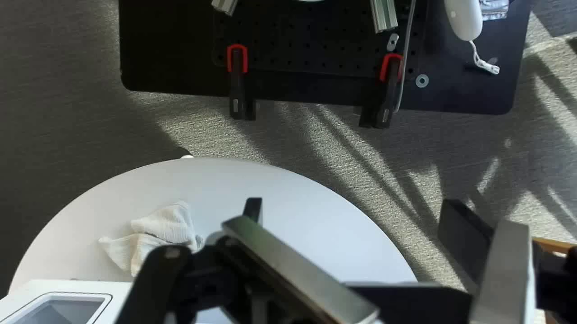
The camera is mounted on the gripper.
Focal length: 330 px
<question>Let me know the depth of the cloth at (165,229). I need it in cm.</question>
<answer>65.4 cm</answer>
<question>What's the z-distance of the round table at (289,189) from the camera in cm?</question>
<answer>68.0 cm</answer>
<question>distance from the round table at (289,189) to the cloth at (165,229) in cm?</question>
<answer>25.8 cm</answer>
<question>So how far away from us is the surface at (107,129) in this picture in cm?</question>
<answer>142.1 cm</answer>
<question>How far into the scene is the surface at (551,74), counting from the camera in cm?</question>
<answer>132.3 cm</answer>
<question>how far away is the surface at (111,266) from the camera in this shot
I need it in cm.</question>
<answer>70.0 cm</answer>
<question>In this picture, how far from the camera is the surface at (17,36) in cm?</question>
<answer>137.1 cm</answer>
